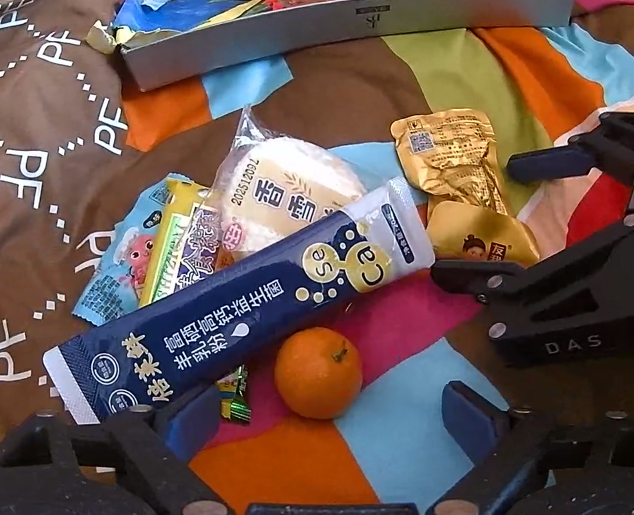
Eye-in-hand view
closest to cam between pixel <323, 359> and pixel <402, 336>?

pixel <323, 359>

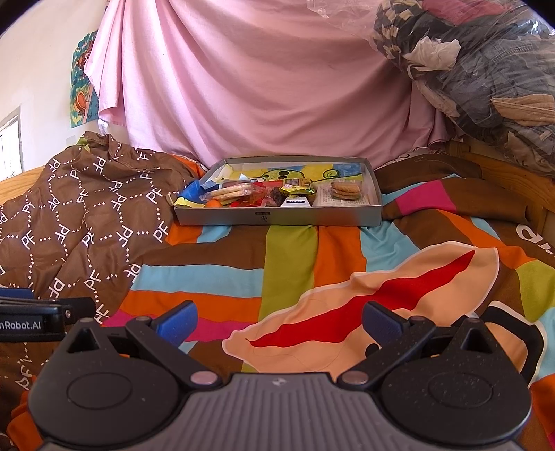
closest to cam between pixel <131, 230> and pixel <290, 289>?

pixel <290, 289>

